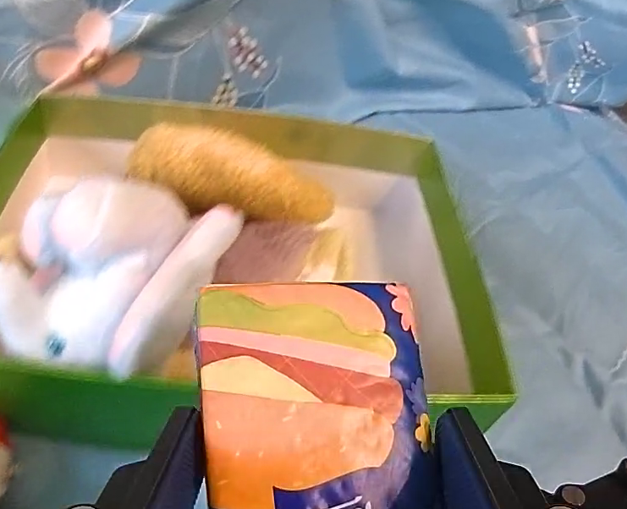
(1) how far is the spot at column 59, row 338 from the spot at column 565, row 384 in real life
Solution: 31.7 centimetres.
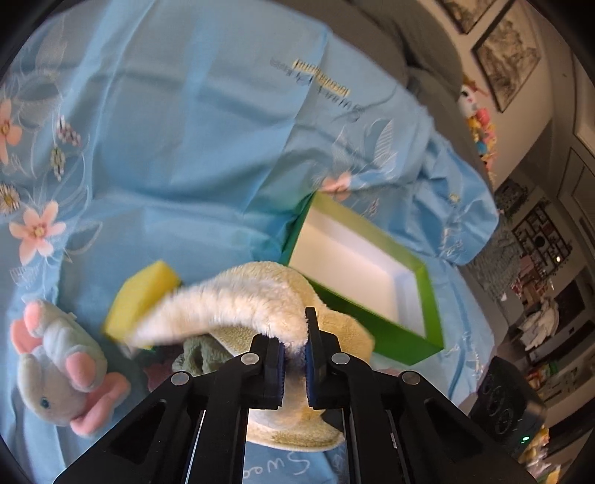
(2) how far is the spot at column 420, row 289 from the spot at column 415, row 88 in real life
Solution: 57.3 centimetres.
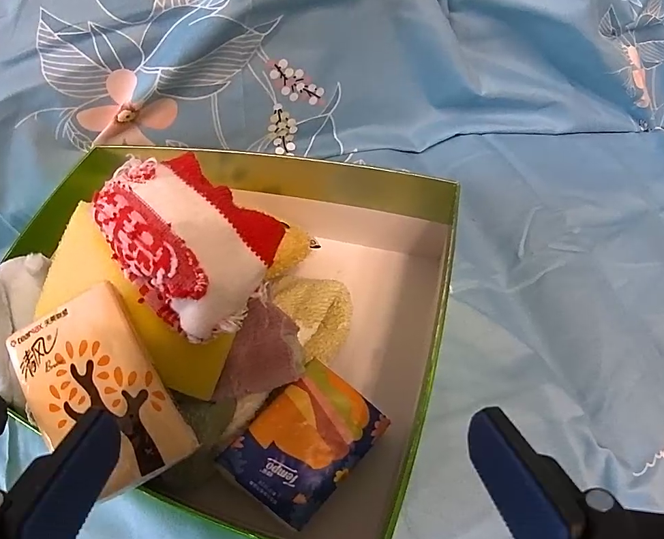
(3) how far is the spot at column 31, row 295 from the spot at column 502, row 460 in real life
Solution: 22.3 centimetres.
